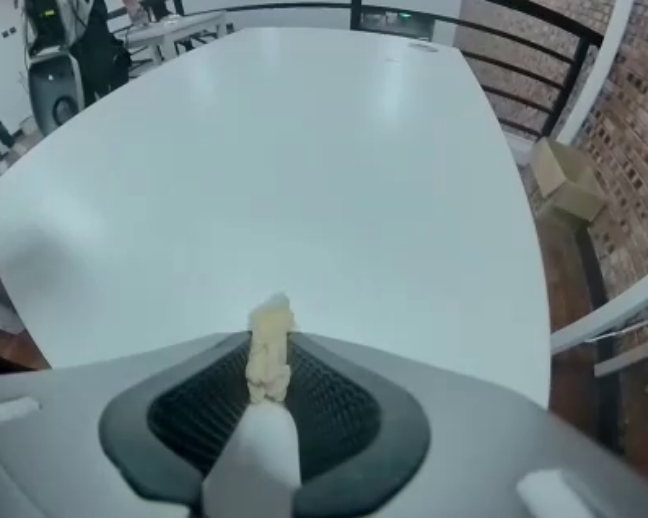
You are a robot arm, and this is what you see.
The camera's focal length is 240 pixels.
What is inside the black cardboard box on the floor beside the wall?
The box is tan, not black.

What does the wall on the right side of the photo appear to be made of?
The wall appears to be made of brick.

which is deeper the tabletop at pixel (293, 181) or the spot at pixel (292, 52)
spot at pixel (292, 52)

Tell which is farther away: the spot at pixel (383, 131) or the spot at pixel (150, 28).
spot at pixel (150, 28)

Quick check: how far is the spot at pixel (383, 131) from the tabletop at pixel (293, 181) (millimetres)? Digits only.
112

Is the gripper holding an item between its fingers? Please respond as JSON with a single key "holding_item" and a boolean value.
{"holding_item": true}

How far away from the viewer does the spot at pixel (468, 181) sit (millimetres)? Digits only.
186

